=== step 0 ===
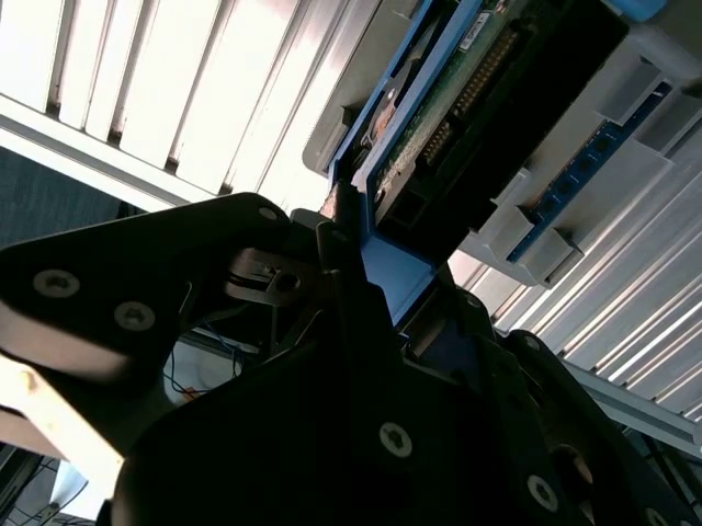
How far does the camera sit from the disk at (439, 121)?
around 11.1 cm
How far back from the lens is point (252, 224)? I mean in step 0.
around 10.2 cm
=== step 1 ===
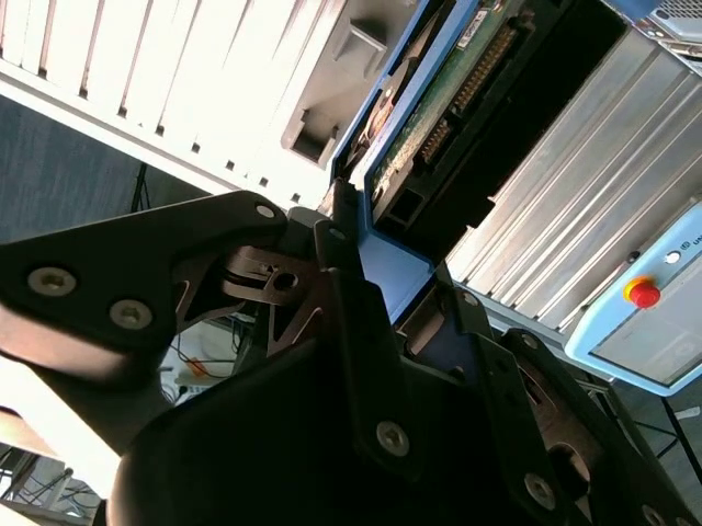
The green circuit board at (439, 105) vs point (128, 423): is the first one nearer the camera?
no
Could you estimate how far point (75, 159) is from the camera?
around 127.1 cm
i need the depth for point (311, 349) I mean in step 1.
around 8.3 cm
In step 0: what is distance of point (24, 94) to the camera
around 27.3 cm
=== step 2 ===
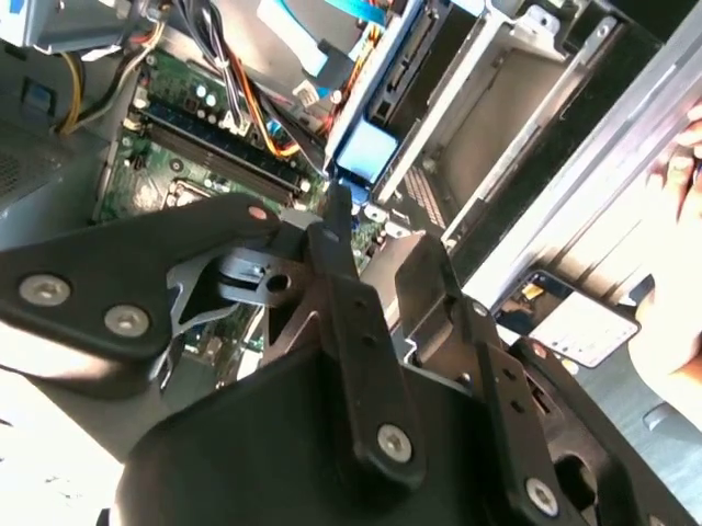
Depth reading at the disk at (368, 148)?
around 22.6 cm
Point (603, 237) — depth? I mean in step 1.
around 51.8 cm
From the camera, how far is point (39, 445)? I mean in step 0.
around 7.8 cm
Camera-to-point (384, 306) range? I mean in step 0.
around 9.3 cm
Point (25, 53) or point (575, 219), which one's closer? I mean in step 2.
point (25, 53)
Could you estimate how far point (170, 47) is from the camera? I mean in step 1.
around 41.2 cm
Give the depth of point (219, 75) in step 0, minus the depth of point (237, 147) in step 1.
-19.7 cm
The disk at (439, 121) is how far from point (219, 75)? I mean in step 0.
around 20.3 cm
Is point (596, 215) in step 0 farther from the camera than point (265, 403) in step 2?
yes
